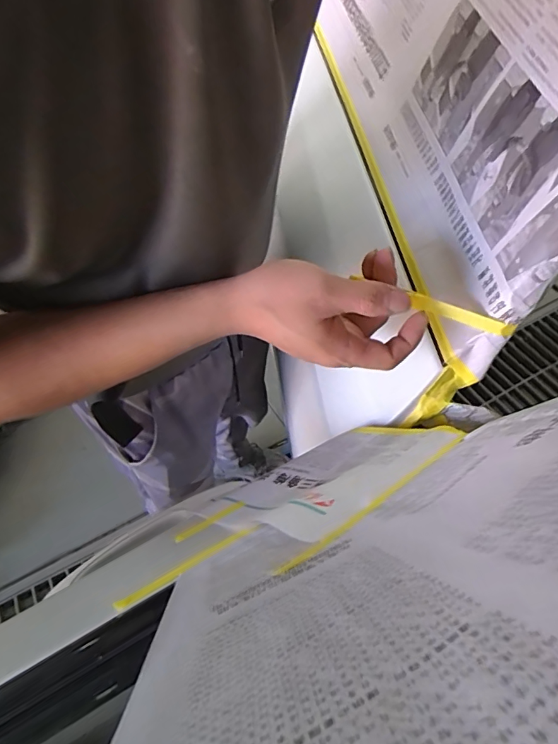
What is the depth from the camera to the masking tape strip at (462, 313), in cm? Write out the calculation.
Edge pixels: (409, 297), (513, 332)
Real size across the line of sight: about 8.2 cm
Size in pixels = sqrt((513 - 409)^2 + (332 - 297)^2) = 110 px
Focal length: about 450 px
Distance = focal length * real size / size in pixels = 450 * 8.2 / 110 = 33.5 cm
